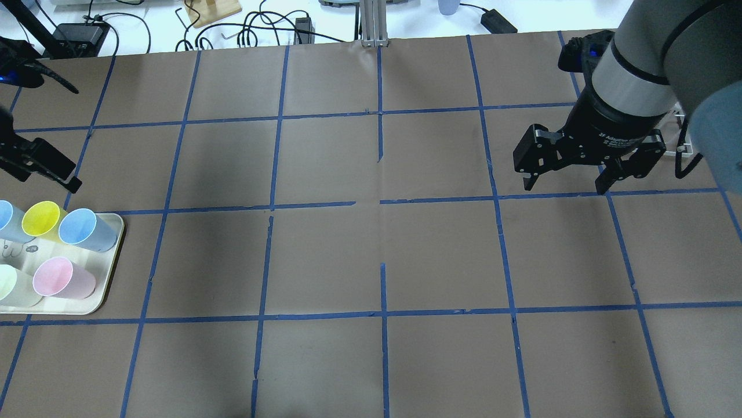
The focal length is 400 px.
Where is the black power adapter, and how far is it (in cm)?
(70, 40), 122.8 cm
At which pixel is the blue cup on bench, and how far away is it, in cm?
(447, 7), 119.0 cm
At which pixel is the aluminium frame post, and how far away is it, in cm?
(374, 13), 97.3 cm
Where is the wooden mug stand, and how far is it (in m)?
(208, 10), 1.260 m
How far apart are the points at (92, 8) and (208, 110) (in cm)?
67.9
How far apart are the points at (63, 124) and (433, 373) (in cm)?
107.5
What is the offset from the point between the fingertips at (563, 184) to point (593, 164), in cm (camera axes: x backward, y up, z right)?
6.4, 2.0, 0.5
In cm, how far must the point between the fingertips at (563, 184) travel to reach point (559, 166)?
7.3
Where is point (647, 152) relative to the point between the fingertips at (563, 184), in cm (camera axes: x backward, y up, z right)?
8.6, 3.1, 5.2
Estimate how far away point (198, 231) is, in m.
0.878
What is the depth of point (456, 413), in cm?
70.6
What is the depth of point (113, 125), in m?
1.010
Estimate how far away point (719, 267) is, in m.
0.789
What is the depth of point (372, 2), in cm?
94.5
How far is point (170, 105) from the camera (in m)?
1.036
